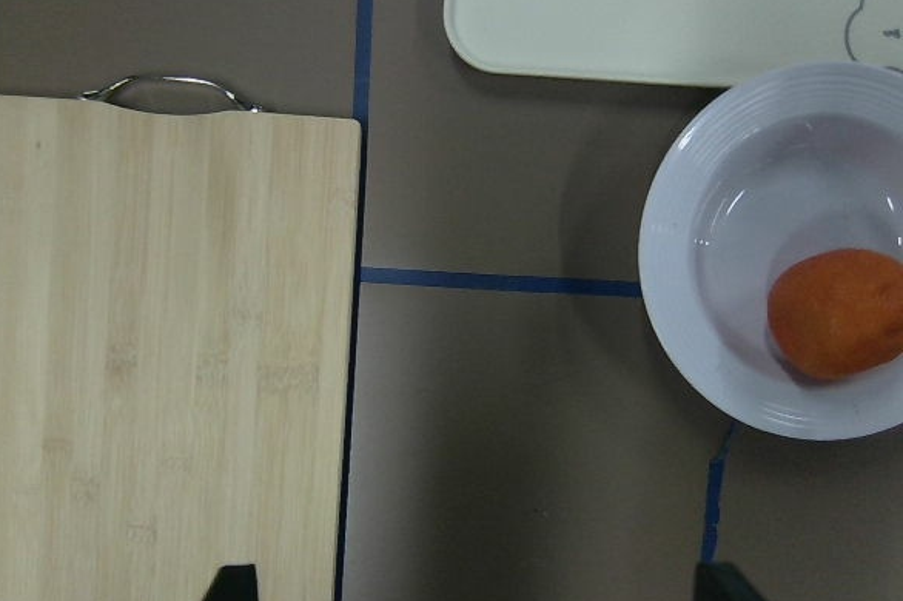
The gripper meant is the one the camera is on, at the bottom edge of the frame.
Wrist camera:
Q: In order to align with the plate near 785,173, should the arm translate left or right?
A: Right
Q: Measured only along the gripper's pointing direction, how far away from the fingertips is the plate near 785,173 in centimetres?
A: About 29.7 centimeters
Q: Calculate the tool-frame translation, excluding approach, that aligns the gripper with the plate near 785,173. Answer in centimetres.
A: 21.9 centimeters to the right; 12.2 centimeters up
